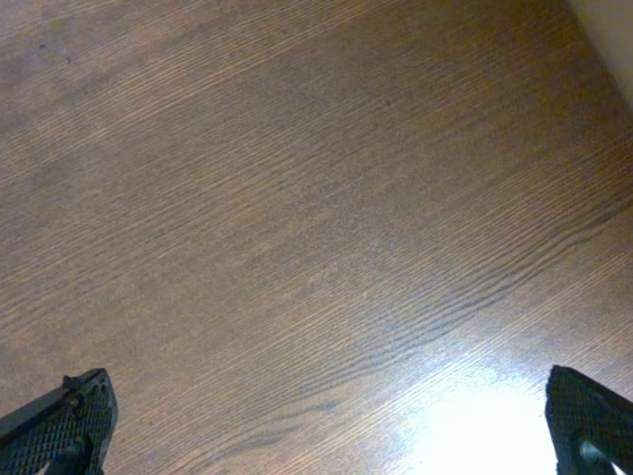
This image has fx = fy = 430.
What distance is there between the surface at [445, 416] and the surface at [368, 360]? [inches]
3.1

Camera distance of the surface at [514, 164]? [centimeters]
38.2

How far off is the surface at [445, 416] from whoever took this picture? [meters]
0.346

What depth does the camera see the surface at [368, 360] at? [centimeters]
34.5

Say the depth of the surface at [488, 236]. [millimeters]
370

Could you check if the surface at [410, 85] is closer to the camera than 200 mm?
nope

